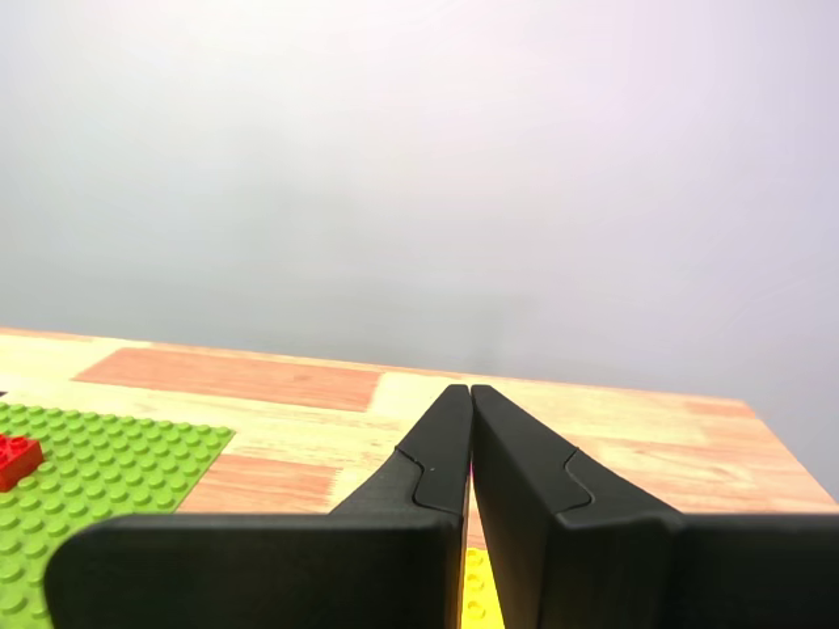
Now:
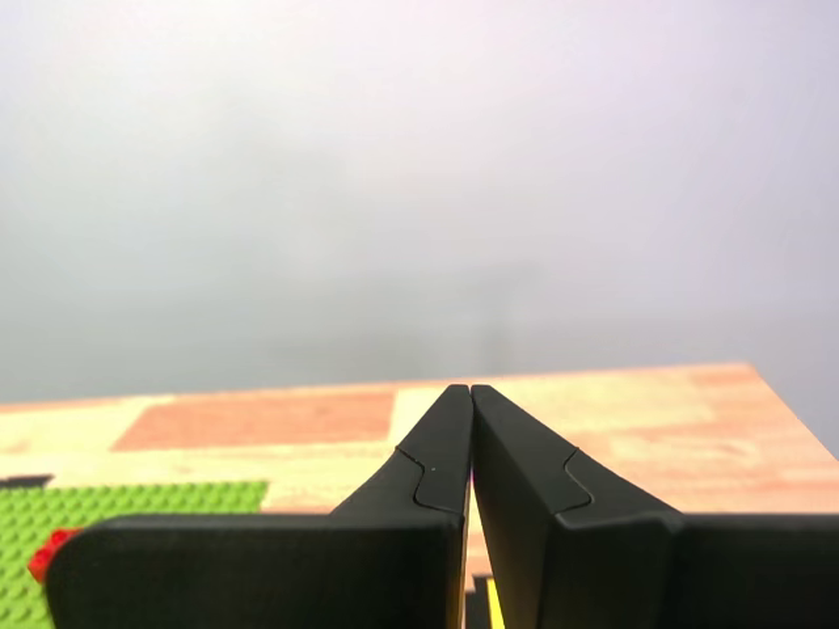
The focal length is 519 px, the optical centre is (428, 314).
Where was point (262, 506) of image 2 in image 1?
[224, 452]
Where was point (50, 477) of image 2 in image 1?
[2, 394]
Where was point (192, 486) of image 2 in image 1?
[151, 423]
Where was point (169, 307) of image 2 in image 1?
[159, 278]
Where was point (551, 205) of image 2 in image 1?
[559, 239]
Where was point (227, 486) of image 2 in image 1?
[189, 428]
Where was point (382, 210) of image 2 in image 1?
[392, 216]
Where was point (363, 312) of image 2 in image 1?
[355, 316]
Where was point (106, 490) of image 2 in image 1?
[59, 413]
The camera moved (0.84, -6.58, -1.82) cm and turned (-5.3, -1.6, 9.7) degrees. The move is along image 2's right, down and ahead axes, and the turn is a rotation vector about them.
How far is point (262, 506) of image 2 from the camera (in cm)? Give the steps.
Match in image 1: (224, 452)
Lens distortion: small
With the camera's turn undone = (224, 452) rotated by (5.3, 1.6, -9.7) degrees = (266, 431)
Shift in y = 431 - 506 = -75 px
Pixels from centre = 431 - 314 = 117 px
Depth = (focal length · move down - pixels from centre · move ahead) / shift = (519 · (-6.58) - 117 · (-1.82)) / (-75) = (-3415.02 - (-212.94)) / (-75) = -3202.08 / (-75) = 42.7 cm
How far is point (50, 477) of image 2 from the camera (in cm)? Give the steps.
Match in image 1: (2, 394)
Lens distortion: small
With the camera's turn undone = (2, 394) rotated by (5.3, 1.6, -9.7) degrees = (47, 411)
Shift in y = 411 - 477 = -66 px
Pixels from centre = 411 - 314 = 97 px
Depth = (focal length · move down - pixels from centre · move ahead) / shift = (519 · (-6.58) - 97 · (-1.82)) / (-66) = (-3415.02 - (-176.54)) / (-66) = -3238.48 / (-66) = 49.1 cm
